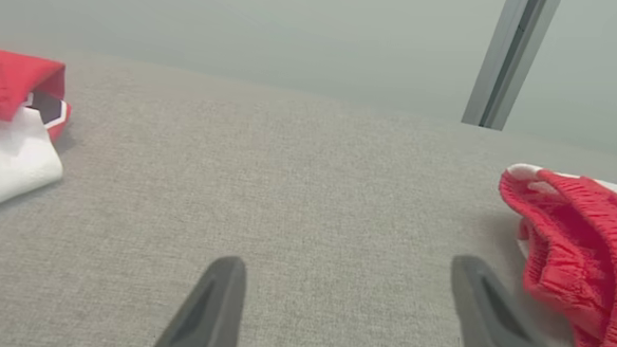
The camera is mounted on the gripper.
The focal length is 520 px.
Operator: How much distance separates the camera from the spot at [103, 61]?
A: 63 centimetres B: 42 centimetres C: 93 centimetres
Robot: B
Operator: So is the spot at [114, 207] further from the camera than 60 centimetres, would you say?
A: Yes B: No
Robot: B
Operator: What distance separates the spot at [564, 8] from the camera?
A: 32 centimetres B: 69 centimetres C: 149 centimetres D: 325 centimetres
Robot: B
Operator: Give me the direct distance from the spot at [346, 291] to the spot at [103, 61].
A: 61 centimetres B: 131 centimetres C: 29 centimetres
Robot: C
